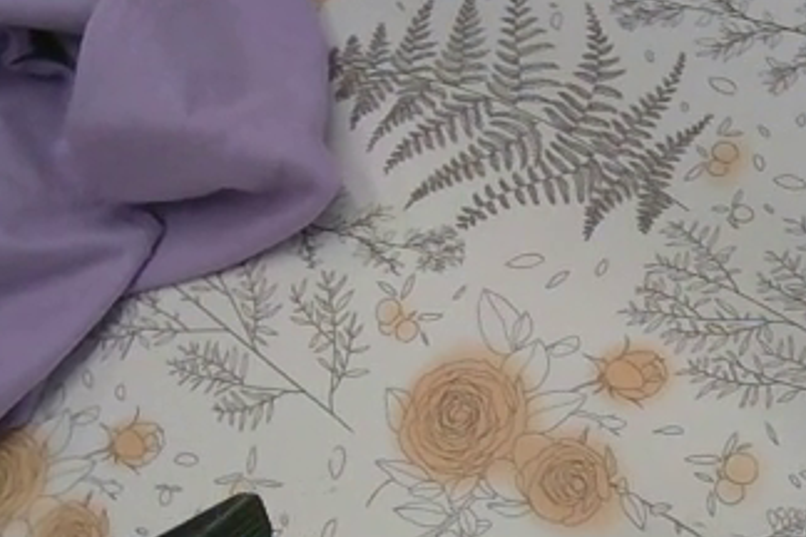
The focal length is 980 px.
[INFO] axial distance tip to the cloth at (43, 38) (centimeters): 23
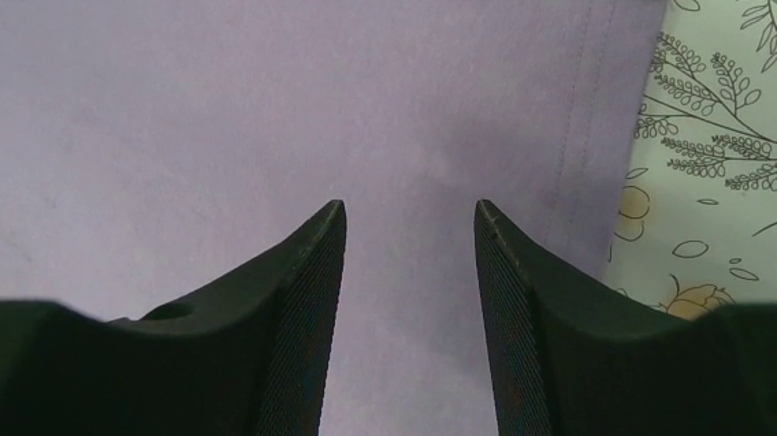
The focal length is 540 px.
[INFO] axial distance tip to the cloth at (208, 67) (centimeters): 10
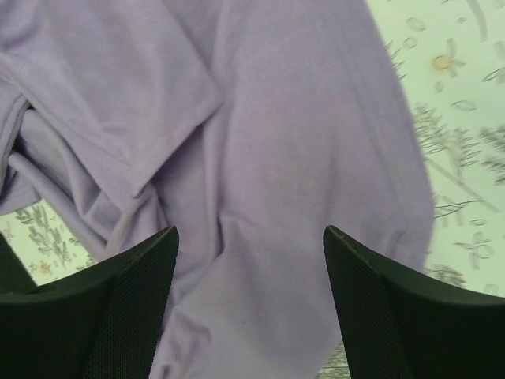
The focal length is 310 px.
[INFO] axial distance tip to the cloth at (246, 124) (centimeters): 10
